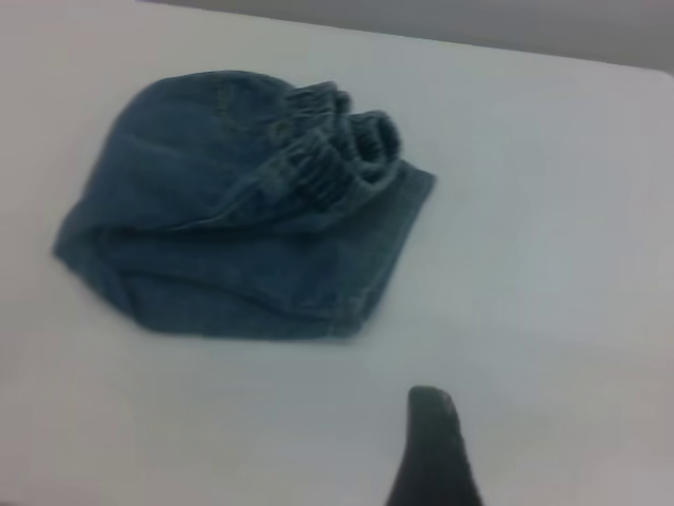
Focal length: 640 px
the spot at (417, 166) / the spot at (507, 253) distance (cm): 12.6
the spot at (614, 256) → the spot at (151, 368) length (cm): 39.4
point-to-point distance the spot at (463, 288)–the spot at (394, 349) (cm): 8.6
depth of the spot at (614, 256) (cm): 55.7
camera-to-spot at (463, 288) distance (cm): 53.4
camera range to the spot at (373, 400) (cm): 46.7
